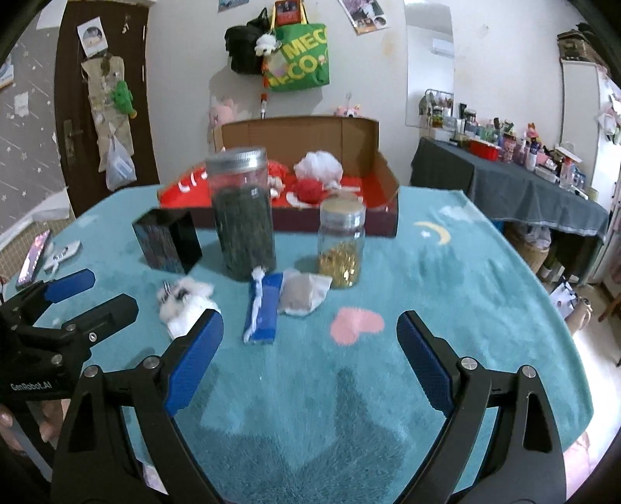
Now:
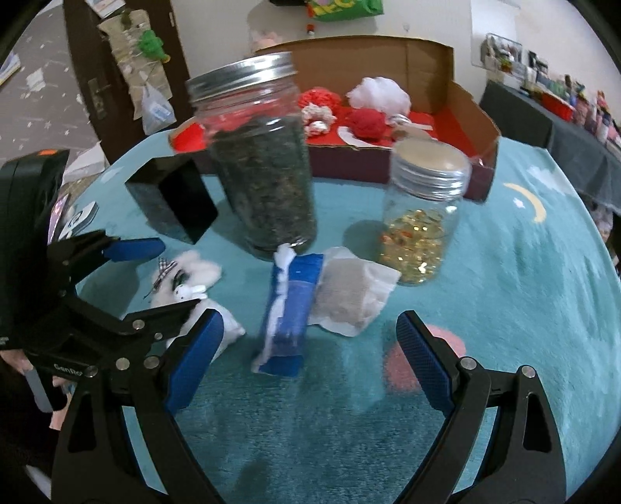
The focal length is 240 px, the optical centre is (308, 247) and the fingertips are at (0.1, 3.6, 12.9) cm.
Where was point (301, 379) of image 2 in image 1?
[277, 344]
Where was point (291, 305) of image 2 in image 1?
[266, 300]
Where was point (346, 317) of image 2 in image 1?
[300, 306]
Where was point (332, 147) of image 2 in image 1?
[284, 207]
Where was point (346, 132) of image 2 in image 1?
[292, 197]
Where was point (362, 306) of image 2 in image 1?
[310, 299]
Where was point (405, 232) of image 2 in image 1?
[332, 255]
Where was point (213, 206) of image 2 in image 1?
[199, 248]
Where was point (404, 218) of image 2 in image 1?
[332, 249]
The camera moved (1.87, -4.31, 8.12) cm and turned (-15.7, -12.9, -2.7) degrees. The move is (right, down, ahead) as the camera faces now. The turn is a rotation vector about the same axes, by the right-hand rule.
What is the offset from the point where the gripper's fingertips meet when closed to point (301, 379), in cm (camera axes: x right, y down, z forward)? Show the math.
Same point in image 1: (277, 344)
Lens distortion: large, but it has little effect on this depth
With the camera's turn undone = (277, 344) rotated by (15.7, 12.9, 2.7) degrees = (329, 273)
Parallax in y = 273 - 379 = -106 px
Pixels from centre = 273 - 247 = 26 px
Depth = (focal length * move down - pixels from centre * move ahead) / parallax = (240 * (-4.31) - 26 * 8.12) / (-106) = (-1034.4 - 211.12) / (-106) = -1245.52 / (-106) = 11.8 cm
Right of the camera: about -0.4 cm
Down from the camera: about 7.3 cm
From the fingertips = (right, down, depth) - fingertips = (-0.4, 7.3, 11.8) - (0.1, 3.6, 12.9) = (-0.5, 3.7, -1.1) cm
Would the fingertips close on that exact spot? no
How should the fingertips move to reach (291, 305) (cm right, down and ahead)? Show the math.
Same point in image 1: (266, 300)
Lens distortion: small
With the camera's turn undone = (266, 300) rotated by (15.7, 12.9, 2.7) degrees = (320, 232)
Parallax in y = 232 - 305 = -73 px
Pixels from centre = 232 - 247 = -15 px
Depth = (focal length * move down - pixels from centre * move ahead) / parallax = (240 * (-4.31) - (-15) * 8.12) / (-73) = (-1034.4 - (-121.8)) / (-73) = -912.6 / (-73) = 12.5 cm
Right of the camera = (x - centre x) * depth / focal length = (291 - 308) * 12.5 / 240 = -0.9 cm
Down from the camera = (y - centre y) * depth / focal length = (305 - 247) * 12.5 / 240 = 3.0 cm
From the fingertips = (right, down, depth) - fingertips = (-0.9, 3.0, 12.5) - (0.1, 3.6, 12.9) = (-1.0, -0.6, -0.4) cm
Would the fingertips close on that exact spot? yes
